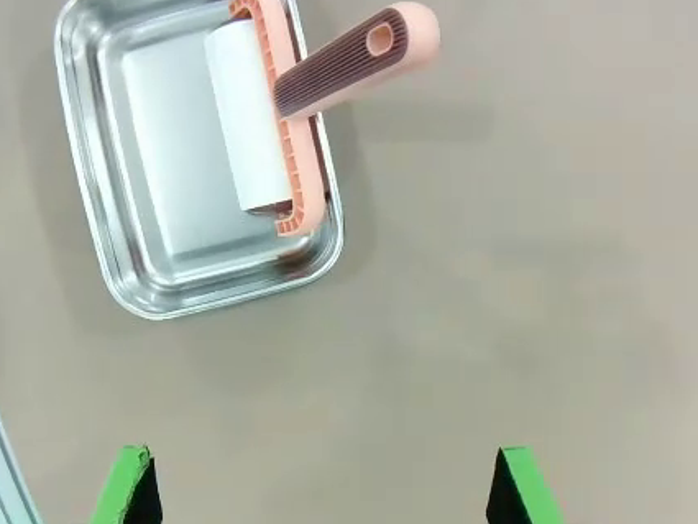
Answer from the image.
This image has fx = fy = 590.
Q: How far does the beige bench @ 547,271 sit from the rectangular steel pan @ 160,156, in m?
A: It comes to 0.256 m.
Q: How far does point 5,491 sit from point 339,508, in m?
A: It comes to 0.353 m.
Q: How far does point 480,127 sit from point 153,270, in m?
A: It comes to 0.218 m.
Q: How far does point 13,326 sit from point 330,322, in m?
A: It comes to 0.203 m.
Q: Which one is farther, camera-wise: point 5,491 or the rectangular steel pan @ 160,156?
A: Point 5,491 is further away.
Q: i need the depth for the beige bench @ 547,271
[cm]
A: Close to 38.0 cm.
